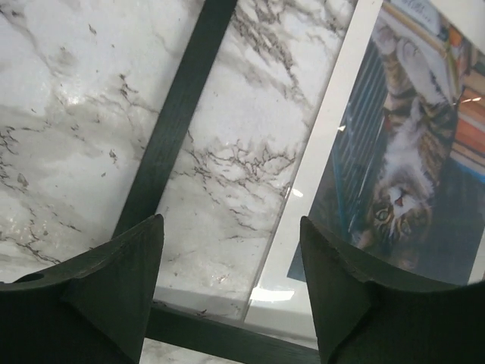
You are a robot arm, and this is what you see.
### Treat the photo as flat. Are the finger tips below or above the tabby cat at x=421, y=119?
below

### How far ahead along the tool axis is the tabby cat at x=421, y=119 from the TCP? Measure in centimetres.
17.1

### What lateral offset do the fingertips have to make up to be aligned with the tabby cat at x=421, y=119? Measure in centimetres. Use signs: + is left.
-19.3

